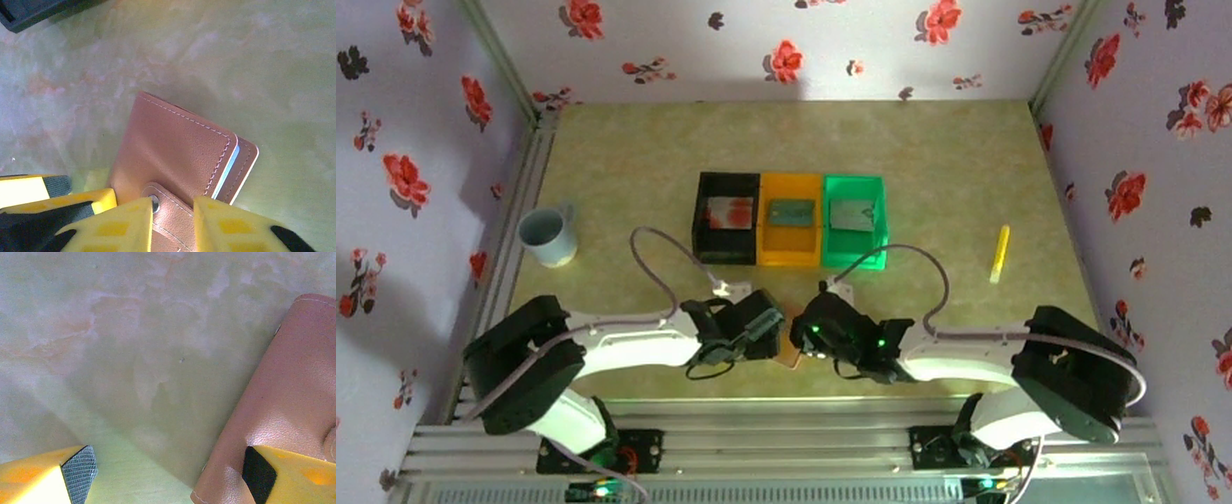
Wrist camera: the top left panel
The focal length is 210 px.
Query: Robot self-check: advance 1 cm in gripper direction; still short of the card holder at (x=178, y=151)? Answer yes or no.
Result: yes
